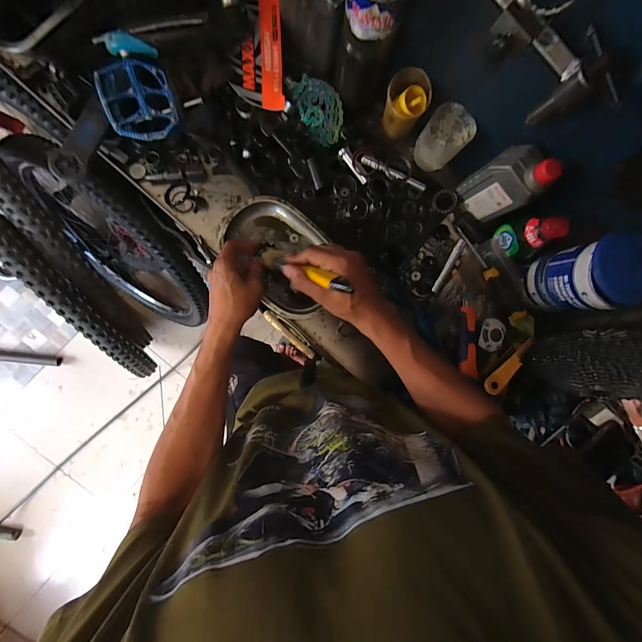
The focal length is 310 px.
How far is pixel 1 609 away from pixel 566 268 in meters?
2.199

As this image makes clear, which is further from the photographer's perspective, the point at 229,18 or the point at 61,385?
the point at 61,385

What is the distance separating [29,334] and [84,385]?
0.297 metres

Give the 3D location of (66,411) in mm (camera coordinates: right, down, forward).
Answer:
(-1081, 382, 1298)

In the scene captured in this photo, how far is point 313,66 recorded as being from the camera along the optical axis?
52.8 centimetres

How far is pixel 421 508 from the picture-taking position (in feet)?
0.673

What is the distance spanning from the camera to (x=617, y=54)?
1.002 feet

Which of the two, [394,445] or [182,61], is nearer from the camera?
[394,445]

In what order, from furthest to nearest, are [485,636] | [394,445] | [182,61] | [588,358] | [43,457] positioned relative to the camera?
[43,457], [182,61], [588,358], [394,445], [485,636]

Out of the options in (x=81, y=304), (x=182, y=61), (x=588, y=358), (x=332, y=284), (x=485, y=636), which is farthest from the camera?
(x=81, y=304)

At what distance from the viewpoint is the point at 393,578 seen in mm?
170

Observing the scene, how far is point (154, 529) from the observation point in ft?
0.959

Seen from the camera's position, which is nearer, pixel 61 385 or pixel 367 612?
pixel 367 612

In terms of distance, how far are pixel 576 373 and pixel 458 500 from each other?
376 mm

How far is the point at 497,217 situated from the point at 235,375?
0.600m

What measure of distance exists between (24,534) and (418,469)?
1.822 meters

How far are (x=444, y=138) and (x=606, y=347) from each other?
1.360 ft

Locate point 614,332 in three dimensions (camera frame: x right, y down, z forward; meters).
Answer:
(0.383, 0.016, 0.399)

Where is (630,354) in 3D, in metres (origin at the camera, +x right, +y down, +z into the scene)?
(0.408, 0.044, 0.403)

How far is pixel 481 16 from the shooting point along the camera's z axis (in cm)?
40.0

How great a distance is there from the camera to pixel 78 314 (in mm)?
698

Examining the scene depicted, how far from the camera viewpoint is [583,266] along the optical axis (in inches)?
16.83

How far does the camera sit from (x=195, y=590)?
188mm
